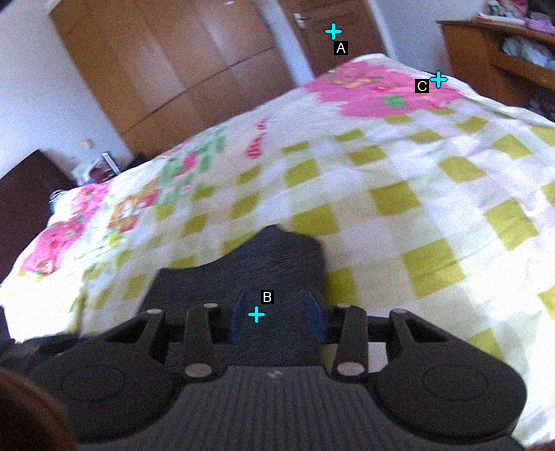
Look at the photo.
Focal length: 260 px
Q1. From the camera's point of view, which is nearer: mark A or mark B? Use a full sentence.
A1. Of mark A and mark B, nearest the camera position is mark B.

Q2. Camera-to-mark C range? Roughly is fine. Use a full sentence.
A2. From the lens, mark C is about 0.54m away.

